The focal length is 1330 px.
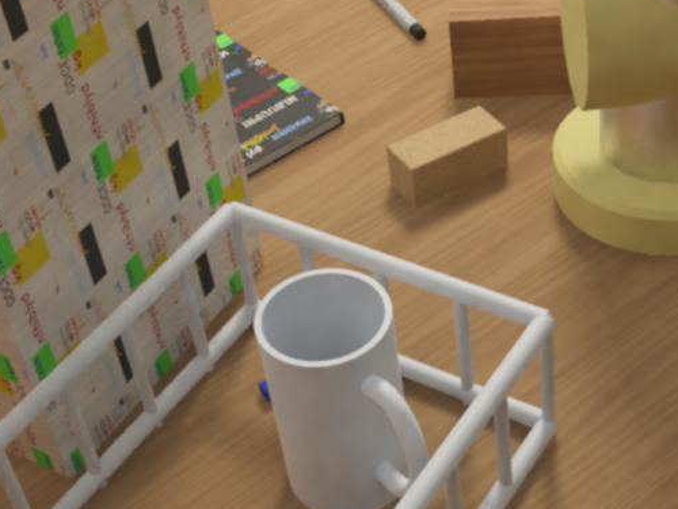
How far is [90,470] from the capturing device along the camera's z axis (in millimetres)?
697

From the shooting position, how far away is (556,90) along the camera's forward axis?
917 millimetres

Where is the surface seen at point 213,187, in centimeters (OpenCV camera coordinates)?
(-7.1, -3.8, 75.4)

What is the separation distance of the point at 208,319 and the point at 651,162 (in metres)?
0.276

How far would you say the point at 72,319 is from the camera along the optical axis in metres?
0.677

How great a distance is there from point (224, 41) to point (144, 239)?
0.330 meters

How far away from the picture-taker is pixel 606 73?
0.713m

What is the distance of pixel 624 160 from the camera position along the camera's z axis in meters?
0.785

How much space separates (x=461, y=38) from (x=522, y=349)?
33.2 centimetres

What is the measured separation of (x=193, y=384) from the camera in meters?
0.746

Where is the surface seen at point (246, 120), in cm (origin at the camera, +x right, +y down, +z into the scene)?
(-6.4, -9.3, 92.3)

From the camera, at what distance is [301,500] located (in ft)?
2.237

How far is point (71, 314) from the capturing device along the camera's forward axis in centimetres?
67.5

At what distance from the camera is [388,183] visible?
0.868 metres

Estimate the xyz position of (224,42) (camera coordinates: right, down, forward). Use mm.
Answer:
(-86, -159, 1002)
